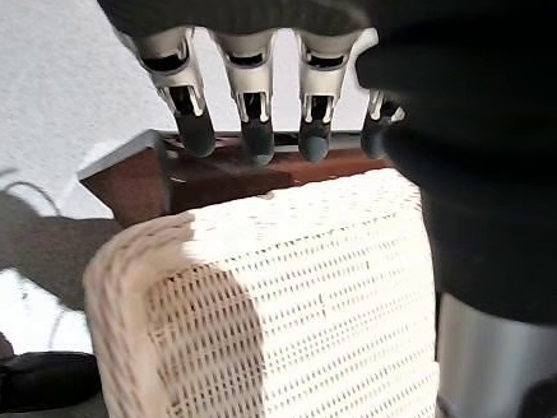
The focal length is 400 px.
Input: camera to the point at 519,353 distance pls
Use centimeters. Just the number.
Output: 6.1
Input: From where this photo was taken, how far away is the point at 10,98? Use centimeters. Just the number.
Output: 52.8
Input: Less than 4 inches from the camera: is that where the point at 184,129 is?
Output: nope
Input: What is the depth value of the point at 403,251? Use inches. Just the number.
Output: 14.6
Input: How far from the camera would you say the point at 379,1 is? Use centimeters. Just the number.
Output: 5.9
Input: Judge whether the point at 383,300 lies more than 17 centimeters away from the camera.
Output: yep
